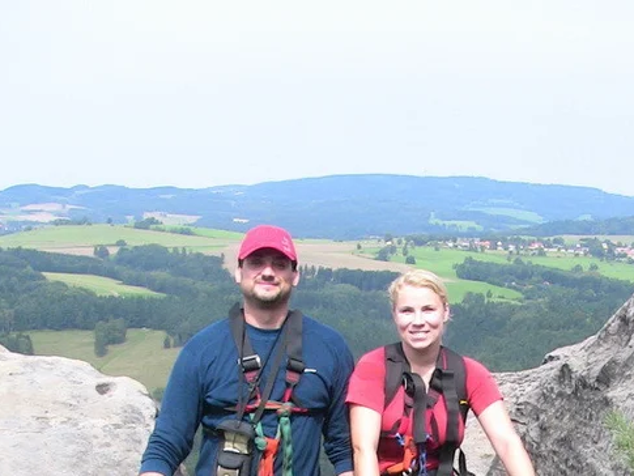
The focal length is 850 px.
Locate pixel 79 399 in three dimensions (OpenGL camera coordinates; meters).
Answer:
(-2.68, -1.82, -9.72)

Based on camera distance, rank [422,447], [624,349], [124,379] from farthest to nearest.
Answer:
[124,379] > [624,349] > [422,447]

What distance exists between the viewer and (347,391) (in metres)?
5.61

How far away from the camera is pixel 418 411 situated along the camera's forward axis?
5065 mm

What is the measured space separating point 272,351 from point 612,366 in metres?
3.21

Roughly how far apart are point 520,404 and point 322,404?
3.50m

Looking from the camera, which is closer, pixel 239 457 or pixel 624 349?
pixel 239 457

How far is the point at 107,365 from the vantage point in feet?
255

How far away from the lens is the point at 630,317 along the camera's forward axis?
732 cm

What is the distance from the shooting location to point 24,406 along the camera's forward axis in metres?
9.37

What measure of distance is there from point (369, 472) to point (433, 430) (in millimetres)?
514

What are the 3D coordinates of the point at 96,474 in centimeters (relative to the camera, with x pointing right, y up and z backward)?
(-214, -229, -836)

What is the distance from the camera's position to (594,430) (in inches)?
276

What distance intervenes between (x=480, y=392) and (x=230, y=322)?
166cm

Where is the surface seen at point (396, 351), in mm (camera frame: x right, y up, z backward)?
(496, -704, -5263)

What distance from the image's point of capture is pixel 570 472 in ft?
23.5

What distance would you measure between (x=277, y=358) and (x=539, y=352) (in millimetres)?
49914

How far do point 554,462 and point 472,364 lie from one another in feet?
9.02

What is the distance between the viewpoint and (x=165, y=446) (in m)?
5.46

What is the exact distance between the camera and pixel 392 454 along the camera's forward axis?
514cm

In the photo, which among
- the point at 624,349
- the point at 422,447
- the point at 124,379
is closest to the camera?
the point at 422,447

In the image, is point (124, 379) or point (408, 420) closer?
point (408, 420)

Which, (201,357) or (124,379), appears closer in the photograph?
(201,357)
